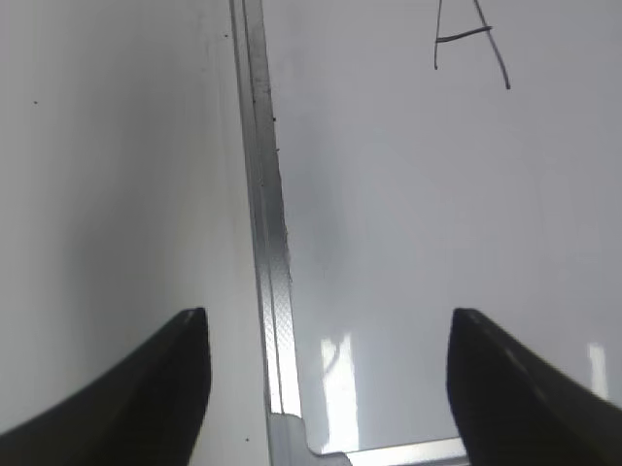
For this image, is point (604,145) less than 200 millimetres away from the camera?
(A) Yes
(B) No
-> (B)
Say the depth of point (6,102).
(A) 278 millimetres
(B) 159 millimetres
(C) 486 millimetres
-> (A)
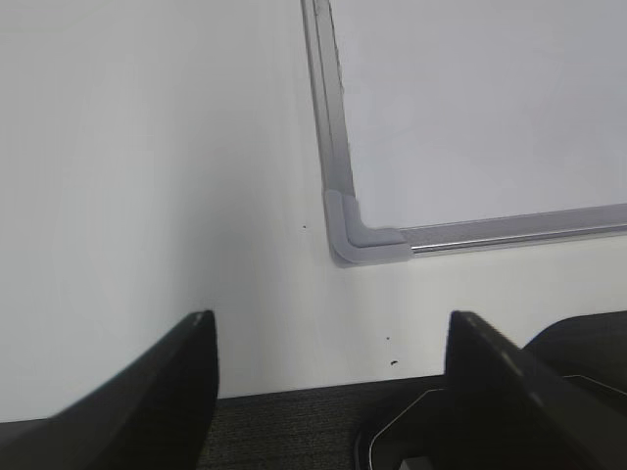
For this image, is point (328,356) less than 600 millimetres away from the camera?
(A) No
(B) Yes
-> (B)
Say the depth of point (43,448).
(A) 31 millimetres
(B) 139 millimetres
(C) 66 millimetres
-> (C)
